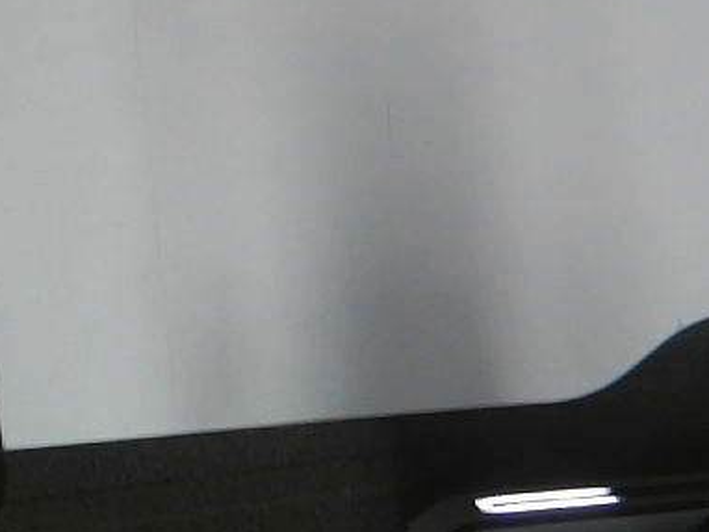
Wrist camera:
1. Checking: how far is point (75, 139) from my camera right now? Give it in centimetres.
31.2cm, roughly.
2. What distance separates point (411, 360) from the camera? Give it in centimetres.
Looks like 31.7cm.
3. camera to point (212, 377) distance pls
Give it in centimetres.
About 31.4cm.
